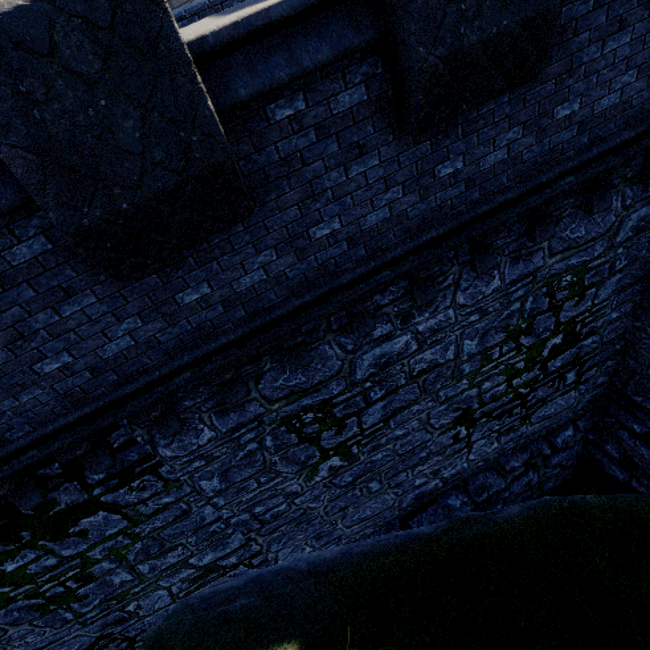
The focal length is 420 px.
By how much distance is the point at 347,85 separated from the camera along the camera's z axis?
3780mm

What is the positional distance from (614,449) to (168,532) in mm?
10761

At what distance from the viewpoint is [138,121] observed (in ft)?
9.37

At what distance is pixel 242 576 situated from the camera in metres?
3.90

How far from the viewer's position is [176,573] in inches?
312

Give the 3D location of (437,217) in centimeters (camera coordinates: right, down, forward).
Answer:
(129, -122, 497)

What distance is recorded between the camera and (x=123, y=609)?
312 inches

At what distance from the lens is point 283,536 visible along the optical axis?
871cm

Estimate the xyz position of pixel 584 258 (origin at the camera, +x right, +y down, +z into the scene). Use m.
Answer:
(4.36, -1.09, 7.33)

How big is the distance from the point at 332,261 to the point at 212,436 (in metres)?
3.32

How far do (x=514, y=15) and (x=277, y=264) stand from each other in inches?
112

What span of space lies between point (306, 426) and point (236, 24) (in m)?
5.43

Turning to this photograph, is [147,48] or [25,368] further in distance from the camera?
[25,368]

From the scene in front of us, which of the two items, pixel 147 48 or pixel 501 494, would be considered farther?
pixel 501 494

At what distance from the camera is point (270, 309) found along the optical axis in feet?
15.6

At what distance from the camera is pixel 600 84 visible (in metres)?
4.83

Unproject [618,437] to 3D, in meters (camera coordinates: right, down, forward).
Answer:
(7.36, 2.86, 10.76)

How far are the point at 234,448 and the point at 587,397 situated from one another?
28.8ft

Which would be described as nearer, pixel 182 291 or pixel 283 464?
pixel 182 291

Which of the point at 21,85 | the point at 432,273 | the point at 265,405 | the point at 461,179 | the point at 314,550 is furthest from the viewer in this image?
the point at 314,550

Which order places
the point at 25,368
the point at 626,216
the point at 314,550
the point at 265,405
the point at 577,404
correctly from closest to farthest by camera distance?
the point at 25,368 → the point at 265,405 → the point at 626,216 → the point at 314,550 → the point at 577,404

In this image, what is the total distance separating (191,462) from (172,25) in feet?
18.2

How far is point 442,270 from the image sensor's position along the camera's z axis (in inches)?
244
